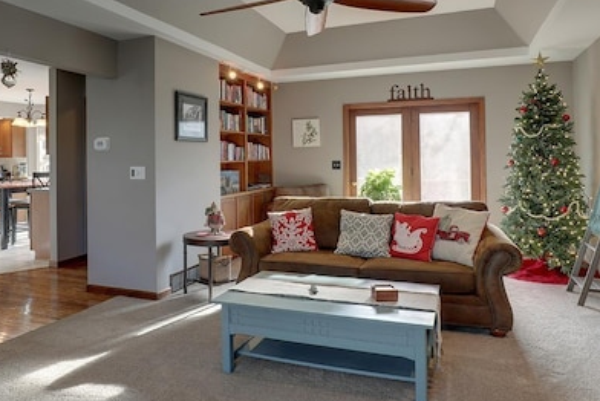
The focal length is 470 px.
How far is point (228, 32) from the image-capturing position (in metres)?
4.93

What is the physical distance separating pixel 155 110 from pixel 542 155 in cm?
405

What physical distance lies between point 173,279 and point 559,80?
505 centimetres

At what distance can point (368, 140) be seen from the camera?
6.69 meters

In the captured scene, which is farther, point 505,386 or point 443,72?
point 443,72

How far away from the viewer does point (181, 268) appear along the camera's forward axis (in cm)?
477

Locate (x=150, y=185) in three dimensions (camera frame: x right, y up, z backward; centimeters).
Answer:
(-140, 15, -432)

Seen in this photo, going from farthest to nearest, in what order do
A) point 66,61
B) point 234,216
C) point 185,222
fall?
point 234,216 > point 185,222 > point 66,61

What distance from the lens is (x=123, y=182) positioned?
4.43 meters

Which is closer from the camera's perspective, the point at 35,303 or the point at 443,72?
the point at 35,303

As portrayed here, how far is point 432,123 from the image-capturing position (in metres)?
6.41

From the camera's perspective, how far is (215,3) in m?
4.25

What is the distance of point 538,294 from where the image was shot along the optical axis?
458 centimetres

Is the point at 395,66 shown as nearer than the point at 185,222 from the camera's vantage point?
No

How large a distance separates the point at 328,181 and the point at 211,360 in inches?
162

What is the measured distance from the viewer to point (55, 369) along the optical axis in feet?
9.58

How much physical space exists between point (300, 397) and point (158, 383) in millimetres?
821

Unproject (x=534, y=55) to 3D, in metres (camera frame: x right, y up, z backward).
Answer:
(2.70, 1.69, -5.43)

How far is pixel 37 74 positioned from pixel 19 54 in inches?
137

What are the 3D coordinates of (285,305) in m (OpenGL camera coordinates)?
(-0.09, -0.60, -2.84)

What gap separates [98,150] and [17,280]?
1760mm

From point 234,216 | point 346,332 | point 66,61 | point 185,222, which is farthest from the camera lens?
point 234,216

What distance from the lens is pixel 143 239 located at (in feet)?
14.4
